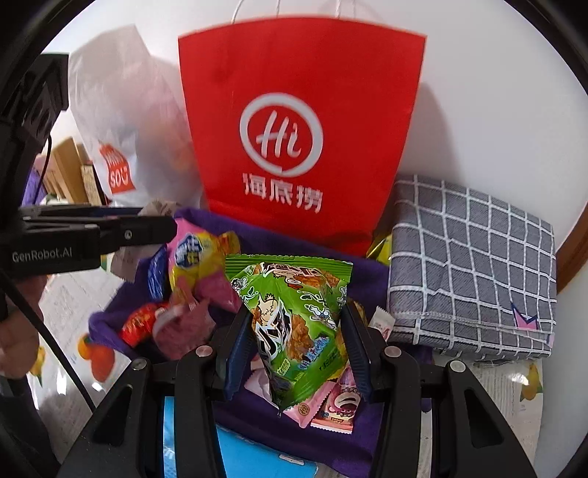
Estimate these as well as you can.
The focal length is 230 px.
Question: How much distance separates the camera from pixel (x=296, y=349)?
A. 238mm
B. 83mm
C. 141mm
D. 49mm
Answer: B.

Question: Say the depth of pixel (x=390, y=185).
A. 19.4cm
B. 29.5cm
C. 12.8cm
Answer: A.

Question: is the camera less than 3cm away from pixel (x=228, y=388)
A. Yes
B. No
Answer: B.

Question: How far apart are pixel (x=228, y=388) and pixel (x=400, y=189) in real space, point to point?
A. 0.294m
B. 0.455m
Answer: A.

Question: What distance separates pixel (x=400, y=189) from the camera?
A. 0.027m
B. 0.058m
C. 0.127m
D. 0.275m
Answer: D.

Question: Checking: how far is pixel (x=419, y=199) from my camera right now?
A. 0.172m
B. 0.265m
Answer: B.

